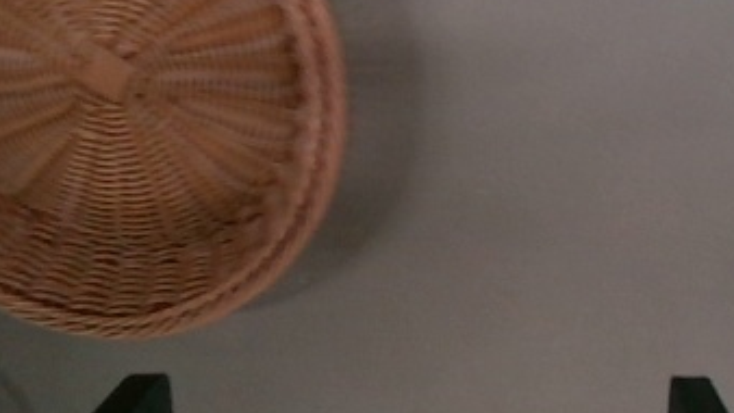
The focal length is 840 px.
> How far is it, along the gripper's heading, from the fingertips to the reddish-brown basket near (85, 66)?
33.2 cm
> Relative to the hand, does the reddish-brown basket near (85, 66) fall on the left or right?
left
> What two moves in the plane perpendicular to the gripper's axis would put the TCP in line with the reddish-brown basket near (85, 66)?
left by 21.9 cm / up by 2.9 cm
